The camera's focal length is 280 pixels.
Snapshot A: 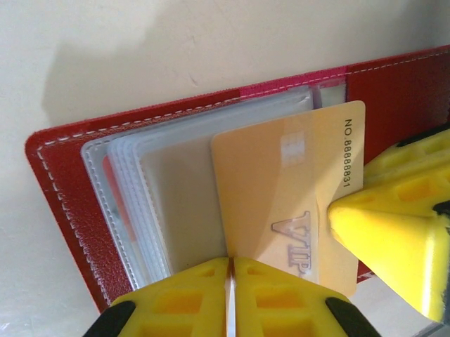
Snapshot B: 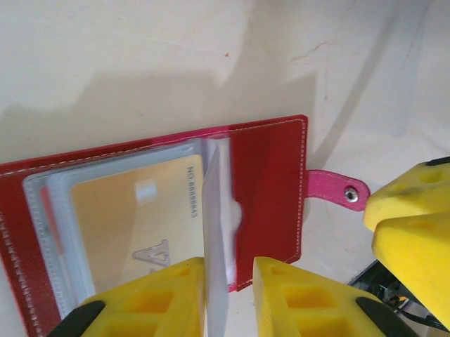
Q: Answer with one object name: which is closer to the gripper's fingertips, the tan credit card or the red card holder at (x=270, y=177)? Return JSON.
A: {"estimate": "tan credit card"}
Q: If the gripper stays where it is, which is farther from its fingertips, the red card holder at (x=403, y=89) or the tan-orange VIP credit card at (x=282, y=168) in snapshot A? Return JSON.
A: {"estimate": "red card holder"}
